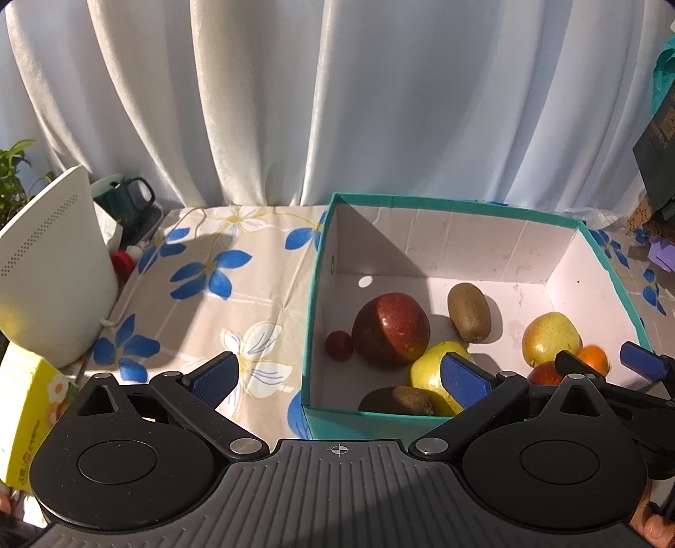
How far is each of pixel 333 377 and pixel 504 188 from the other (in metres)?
0.421

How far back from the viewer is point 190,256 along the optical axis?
0.390m

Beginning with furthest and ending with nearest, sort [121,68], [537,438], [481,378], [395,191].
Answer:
[395,191], [121,68], [481,378], [537,438]

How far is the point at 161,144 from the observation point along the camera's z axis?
36.5 cm

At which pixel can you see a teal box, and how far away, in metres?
(314, 295), 0.212 metres

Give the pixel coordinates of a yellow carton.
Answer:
[25,405]

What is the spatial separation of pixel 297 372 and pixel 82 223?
0.979ft

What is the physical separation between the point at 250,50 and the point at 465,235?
0.320 meters

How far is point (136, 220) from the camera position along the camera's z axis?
1.421 feet

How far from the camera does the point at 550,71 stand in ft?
0.987

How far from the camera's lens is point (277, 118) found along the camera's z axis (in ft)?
1.178

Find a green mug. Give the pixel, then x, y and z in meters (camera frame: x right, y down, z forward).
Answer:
[127,198], at (-0.329, -0.125, 0.403)

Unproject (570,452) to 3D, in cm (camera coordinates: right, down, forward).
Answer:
(5.1, 3.8, 4.7)

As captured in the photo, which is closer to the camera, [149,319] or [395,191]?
[149,319]

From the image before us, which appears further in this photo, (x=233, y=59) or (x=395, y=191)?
(x=395, y=191)

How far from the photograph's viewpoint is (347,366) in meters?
0.282

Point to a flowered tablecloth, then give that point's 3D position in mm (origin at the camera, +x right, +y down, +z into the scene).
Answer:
(220, 295), at (-134, 20, 344)

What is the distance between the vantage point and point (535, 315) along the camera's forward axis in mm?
321

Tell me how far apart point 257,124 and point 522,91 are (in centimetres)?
36.9

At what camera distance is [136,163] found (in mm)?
410

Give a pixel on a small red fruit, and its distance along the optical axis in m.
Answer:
(338, 346), 0.276 m

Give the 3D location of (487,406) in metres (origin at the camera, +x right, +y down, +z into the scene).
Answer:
(0.040, 0.035, 0.074)
